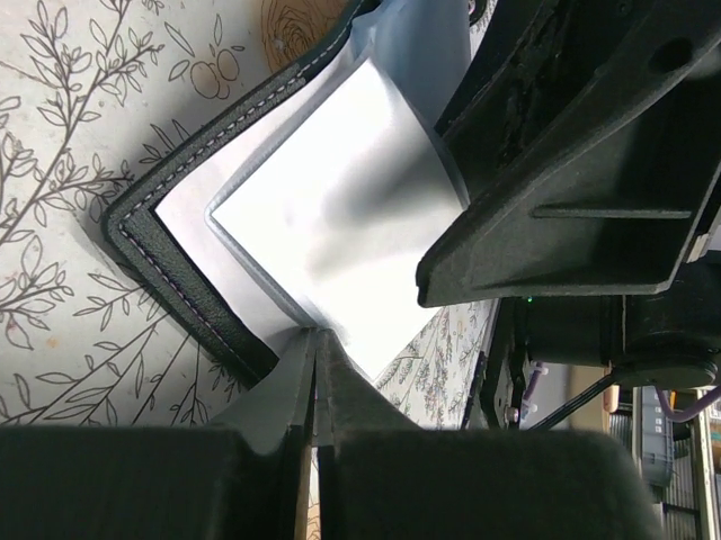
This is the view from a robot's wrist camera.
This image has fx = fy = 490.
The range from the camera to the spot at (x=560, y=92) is 16 centimeters.
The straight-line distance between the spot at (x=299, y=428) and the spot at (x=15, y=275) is 6 centimeters.
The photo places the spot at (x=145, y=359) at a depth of 10 centimeters.
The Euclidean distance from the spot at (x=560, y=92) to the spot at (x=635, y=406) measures 433 centimeters.
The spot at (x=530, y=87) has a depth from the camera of 16 centimeters.
